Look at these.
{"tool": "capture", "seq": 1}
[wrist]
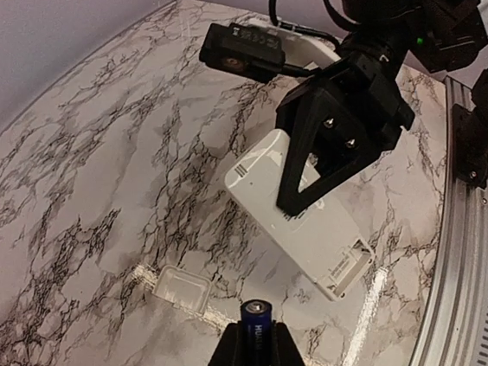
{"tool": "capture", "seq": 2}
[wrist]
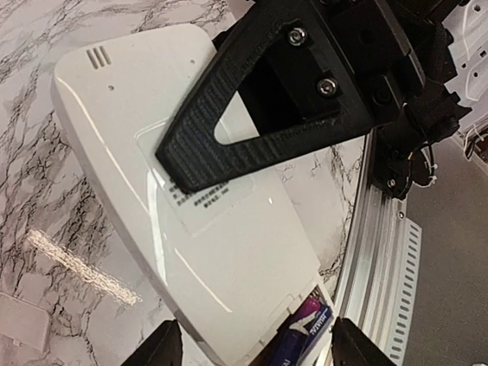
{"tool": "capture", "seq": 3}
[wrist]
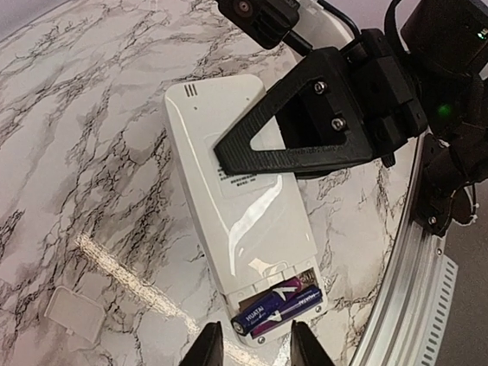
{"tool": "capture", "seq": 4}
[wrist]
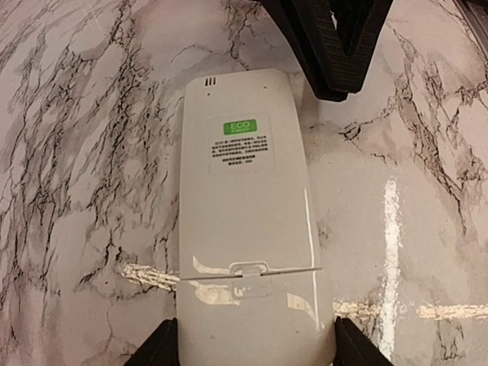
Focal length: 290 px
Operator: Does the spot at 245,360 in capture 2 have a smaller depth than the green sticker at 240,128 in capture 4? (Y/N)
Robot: Y
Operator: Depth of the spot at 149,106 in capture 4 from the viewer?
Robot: Approximately 16.5cm
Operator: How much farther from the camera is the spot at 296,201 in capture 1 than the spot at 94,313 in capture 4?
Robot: 6.8cm
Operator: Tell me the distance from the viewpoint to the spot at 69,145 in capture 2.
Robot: Approximately 25.8cm
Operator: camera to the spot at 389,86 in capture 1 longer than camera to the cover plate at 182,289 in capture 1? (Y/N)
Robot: N
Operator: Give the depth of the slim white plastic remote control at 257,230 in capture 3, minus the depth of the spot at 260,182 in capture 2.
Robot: 4.1cm
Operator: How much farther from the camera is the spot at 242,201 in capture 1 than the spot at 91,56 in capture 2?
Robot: 11.5cm
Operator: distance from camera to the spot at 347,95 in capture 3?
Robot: Approximately 14.1cm
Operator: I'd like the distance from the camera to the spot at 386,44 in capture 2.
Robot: Approximately 9.3cm
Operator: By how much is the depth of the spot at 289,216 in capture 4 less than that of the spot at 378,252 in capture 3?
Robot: 21.8cm
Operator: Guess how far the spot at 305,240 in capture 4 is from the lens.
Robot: Approximately 10.6cm
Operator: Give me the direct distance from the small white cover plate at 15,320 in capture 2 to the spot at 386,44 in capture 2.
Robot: Approximately 31.1cm
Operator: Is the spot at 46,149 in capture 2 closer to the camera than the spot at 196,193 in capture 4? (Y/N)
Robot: N
